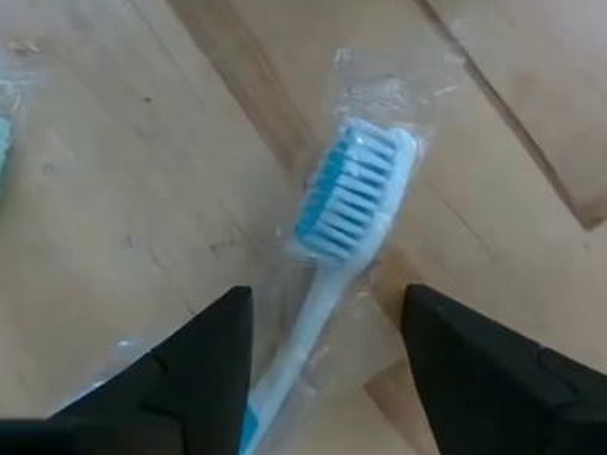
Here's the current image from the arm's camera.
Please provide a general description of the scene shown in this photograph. A white and blue toothbrush in clear plastic packaging lies on a light wooden surface. Two black gripper fingers extend into view from the bottom of the image. Part of another item in clear plastic, teal in color, is visible at the left edge.
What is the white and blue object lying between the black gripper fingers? It is a toothbrush in clear plastic packaging.
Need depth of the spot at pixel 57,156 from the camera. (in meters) 0.118
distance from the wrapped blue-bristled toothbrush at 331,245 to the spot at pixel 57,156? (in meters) 0.068
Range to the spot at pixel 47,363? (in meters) 0.120
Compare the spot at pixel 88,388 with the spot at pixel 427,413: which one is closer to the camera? spot at pixel 427,413
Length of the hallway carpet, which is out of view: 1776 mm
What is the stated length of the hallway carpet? The stated length of the hallway carpet is 1776 mm.
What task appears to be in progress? Picking up a wrapped toothbrush.
